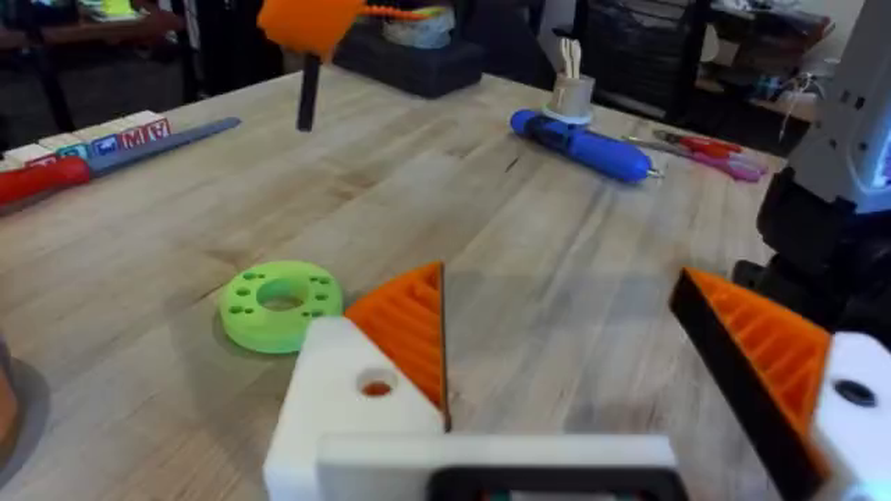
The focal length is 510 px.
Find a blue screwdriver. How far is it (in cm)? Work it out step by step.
Pixel: (614, 157)
Endpoints: (512, 120), (662, 176)
Span in pixels = sqrt((662 - 512)^2 + (176 - 120)^2) = 160 px
Real span ≈ 22.0 cm
Distance from the camera = focal length * real span / span in pixels = 510 * 22.0 / 160 = 70.1 cm
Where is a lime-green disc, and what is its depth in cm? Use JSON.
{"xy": [283, 292], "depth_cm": 40.3}
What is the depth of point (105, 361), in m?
0.338
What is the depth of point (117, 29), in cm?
129.7
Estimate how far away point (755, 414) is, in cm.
12.5
